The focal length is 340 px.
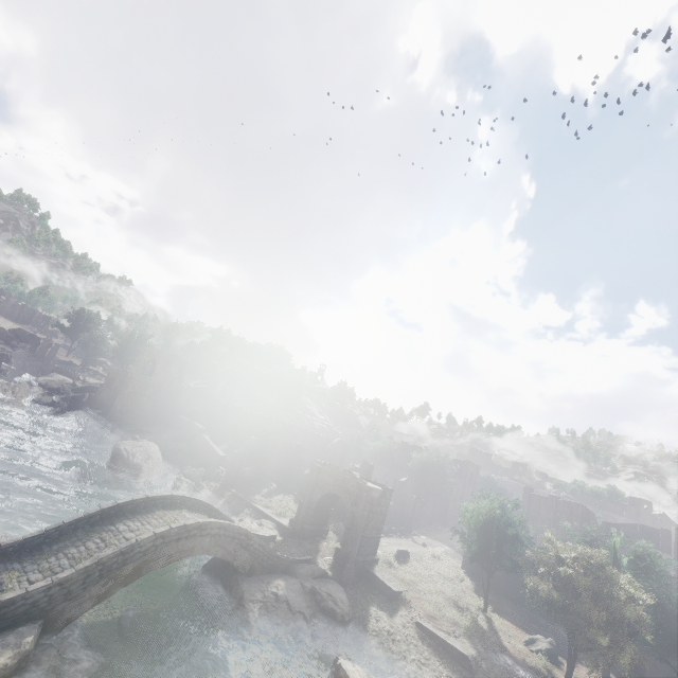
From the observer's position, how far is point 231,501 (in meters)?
33.9

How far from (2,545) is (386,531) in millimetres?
35049

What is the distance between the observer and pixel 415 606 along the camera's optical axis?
78.7ft

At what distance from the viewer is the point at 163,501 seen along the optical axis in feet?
63.4

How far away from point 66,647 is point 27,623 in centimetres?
192

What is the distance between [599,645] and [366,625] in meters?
12.5

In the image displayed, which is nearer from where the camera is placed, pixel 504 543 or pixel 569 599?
pixel 569 599

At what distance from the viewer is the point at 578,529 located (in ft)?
186

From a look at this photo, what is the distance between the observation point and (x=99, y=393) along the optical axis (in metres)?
52.0

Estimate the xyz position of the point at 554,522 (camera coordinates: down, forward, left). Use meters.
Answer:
(32.77, 60.44, -38.43)

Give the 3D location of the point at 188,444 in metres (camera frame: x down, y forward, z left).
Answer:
(13.76, 44.25, 19.71)

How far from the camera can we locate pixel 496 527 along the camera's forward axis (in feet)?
93.2

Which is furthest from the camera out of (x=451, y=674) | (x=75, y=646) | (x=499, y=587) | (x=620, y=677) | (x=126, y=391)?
(x=126, y=391)

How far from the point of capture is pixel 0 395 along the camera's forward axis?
43875 millimetres

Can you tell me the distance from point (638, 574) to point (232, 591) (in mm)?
29014

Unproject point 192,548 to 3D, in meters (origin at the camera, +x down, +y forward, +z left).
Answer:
(10.38, 16.81, 7.28)

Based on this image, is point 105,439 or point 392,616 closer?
point 392,616

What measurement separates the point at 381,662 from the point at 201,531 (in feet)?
41.5

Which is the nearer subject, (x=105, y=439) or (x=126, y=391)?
(x=105, y=439)

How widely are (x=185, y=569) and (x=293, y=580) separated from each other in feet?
23.1

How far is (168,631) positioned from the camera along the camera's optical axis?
1645 centimetres

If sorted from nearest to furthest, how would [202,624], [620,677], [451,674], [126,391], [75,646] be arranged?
[75,646] → [202,624] → [451,674] → [620,677] → [126,391]

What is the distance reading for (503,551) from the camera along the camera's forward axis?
1067 inches
